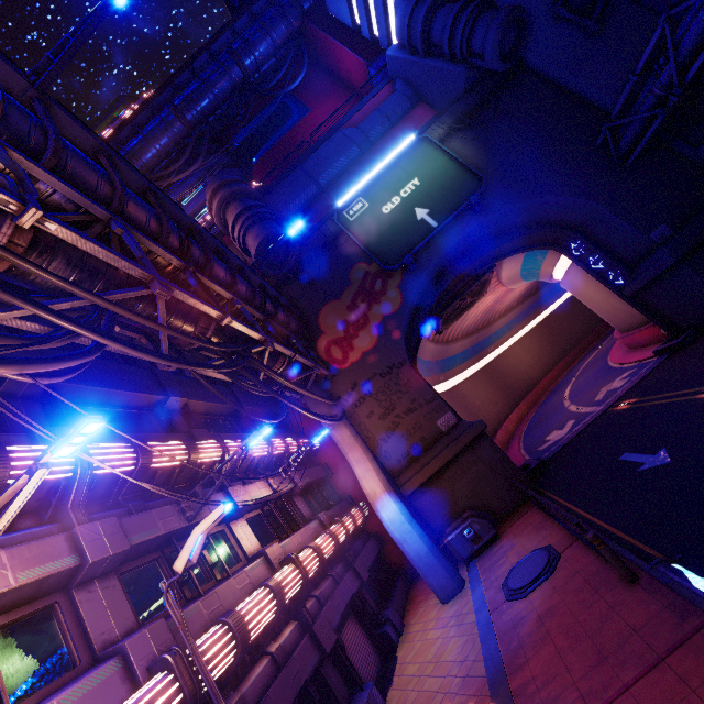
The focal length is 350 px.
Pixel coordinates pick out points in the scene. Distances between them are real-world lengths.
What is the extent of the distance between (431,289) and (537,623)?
17.7m

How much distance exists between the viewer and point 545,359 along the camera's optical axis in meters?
52.0

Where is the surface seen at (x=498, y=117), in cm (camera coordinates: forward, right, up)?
(2136, 891, 1425)

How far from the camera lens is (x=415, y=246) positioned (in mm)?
20109

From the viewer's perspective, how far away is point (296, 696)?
27.9 feet

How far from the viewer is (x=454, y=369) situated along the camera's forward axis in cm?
4100

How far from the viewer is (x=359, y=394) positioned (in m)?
19.7

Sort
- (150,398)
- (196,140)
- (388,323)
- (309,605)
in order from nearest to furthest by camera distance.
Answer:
(309,605) < (150,398) < (388,323) < (196,140)

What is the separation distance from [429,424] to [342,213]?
44.5ft

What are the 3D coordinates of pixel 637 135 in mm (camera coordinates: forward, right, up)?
(17281, 14014, 10612)

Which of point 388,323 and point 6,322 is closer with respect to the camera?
point 6,322

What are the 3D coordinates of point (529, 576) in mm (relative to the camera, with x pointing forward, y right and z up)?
(10133, 5114, -6476)

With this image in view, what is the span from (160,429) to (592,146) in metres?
25.5

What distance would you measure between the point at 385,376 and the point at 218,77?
36230 mm

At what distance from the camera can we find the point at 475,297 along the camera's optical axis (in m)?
29.3

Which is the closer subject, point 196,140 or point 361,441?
point 361,441

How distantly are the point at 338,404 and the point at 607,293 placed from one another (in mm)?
20495

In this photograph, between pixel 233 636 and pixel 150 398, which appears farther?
pixel 150 398

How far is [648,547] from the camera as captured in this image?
318 inches

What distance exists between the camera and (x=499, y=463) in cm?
1683

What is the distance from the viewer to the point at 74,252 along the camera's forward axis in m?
6.36

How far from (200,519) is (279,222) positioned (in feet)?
52.3

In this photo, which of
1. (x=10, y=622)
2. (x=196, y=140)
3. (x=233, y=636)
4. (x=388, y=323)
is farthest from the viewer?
(x=196, y=140)
